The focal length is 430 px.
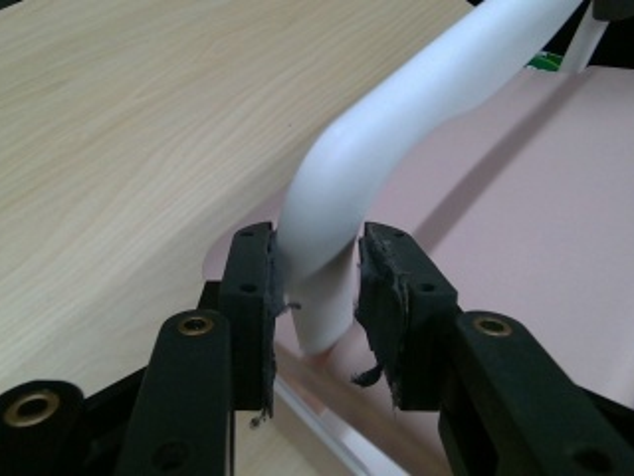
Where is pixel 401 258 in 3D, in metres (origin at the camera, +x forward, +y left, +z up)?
(0.090, -0.017, -0.004)

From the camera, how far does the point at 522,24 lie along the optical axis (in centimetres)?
11.6

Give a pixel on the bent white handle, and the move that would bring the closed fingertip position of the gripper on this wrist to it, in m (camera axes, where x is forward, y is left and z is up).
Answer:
[329, 187], offset (-0.022, -0.001, 0.017)

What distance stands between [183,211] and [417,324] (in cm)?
30.6

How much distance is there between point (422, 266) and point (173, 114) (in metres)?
0.36

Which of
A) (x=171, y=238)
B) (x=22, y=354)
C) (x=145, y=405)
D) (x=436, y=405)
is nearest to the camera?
(x=145, y=405)

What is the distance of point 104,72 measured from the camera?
39.3cm

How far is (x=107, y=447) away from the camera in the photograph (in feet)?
0.20

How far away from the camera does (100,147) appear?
35.9 cm

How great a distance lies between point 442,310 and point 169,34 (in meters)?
0.45

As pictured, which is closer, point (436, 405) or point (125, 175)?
point (436, 405)

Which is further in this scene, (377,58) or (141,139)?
(377,58)

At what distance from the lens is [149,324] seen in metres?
0.31

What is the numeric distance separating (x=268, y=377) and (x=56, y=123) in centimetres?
37.8

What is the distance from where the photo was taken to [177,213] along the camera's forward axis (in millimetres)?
350

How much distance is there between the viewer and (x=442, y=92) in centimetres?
9.7

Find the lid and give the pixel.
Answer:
(557,217)

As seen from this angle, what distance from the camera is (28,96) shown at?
0.36m

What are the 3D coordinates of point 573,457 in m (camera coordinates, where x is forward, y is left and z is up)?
(0.049, -0.028, -0.024)
